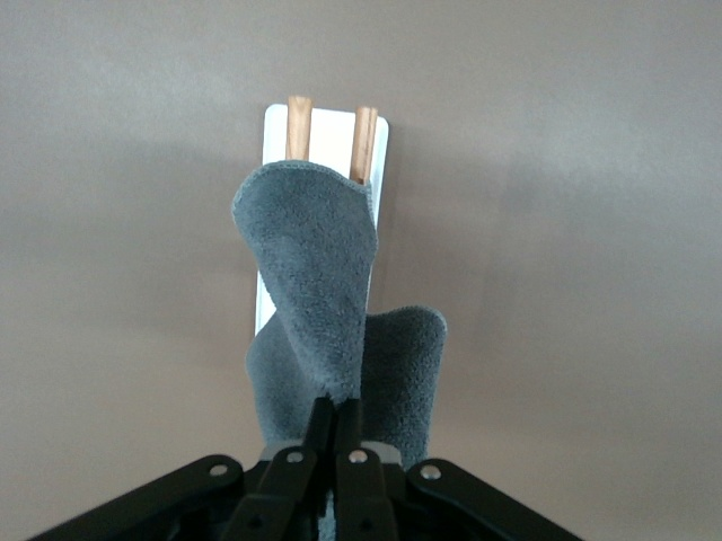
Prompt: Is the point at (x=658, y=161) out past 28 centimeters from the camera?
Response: yes

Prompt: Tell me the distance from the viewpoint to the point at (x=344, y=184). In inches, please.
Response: 6.2 inches

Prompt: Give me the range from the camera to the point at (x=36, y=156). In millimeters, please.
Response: 365 millimeters

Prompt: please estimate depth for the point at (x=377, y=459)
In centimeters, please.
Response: 11.6 centimeters

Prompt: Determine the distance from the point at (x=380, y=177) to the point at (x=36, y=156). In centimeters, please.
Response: 29.2 centimeters

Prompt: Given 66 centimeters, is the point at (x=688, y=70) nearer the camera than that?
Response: yes

